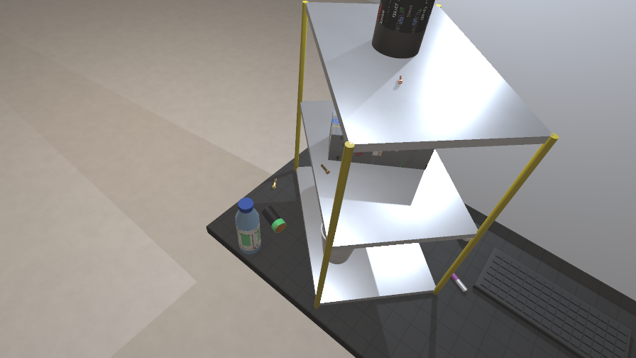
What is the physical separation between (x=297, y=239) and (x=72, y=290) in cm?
117.9

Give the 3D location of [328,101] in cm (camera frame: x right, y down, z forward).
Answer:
(2.4, -18.1, 82.3)

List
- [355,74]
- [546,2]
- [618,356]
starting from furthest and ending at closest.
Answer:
[546,2], [618,356], [355,74]

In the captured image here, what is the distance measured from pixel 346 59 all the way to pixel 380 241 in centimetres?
29.0

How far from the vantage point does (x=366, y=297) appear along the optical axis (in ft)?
2.431

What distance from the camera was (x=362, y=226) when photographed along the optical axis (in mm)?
593

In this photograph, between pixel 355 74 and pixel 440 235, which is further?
pixel 440 235

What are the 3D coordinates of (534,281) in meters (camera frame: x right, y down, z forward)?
(0.489, 0.231, 0.799)

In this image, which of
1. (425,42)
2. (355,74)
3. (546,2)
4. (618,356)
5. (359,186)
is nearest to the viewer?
(355,74)

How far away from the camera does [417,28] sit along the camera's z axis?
0.510 m

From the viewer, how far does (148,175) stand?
6.204 feet

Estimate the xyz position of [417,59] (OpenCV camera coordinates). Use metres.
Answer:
(0.153, -0.184, 0.544)

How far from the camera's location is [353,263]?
2.595 feet

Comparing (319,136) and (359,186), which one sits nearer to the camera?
(359,186)

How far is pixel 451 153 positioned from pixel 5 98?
2633 mm

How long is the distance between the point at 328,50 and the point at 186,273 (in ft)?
4.293

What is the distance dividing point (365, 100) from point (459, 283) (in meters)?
0.530

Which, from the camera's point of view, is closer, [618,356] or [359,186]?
[359,186]

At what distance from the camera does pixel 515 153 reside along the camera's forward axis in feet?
3.492

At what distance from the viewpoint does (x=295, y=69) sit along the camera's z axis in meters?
2.719

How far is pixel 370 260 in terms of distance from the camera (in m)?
0.801

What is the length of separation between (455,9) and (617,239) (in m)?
0.797

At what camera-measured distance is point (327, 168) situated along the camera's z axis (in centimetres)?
67.7
